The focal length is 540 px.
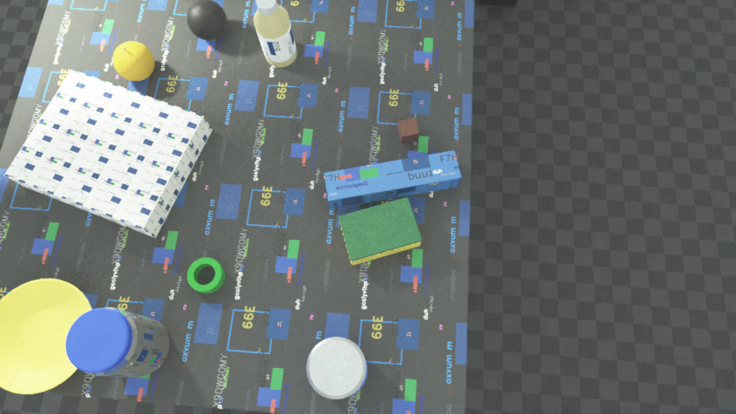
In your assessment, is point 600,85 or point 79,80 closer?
point 79,80

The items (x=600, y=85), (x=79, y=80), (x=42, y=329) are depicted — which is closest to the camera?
(x=42, y=329)

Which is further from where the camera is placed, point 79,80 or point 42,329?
point 79,80

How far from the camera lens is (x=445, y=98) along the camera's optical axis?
90.0cm

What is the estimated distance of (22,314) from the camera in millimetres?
790

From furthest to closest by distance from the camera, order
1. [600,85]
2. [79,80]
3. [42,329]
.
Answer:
[600,85] > [79,80] > [42,329]

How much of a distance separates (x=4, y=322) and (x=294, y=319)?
1.374 feet

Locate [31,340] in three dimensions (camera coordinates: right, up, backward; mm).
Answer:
(-489, -194, -781)

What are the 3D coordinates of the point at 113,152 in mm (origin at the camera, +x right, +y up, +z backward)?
(-389, 84, -824)

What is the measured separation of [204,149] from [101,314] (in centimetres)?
31.8

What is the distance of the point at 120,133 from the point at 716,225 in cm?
152.5

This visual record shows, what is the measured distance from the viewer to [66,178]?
0.811 m

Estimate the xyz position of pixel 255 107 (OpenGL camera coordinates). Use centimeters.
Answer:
(-18.9, 16.7, -90.0)

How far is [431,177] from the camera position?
81.1cm

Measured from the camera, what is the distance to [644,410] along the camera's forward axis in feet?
4.449

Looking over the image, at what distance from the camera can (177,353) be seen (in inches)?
30.56

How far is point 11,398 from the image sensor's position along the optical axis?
4.560 ft

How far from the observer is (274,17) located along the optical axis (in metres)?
0.821

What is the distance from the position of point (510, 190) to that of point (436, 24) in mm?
721

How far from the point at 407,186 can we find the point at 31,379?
1.966ft

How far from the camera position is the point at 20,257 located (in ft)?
2.707

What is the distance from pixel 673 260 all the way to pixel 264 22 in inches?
49.84

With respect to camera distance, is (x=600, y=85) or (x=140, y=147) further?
(x=600, y=85)
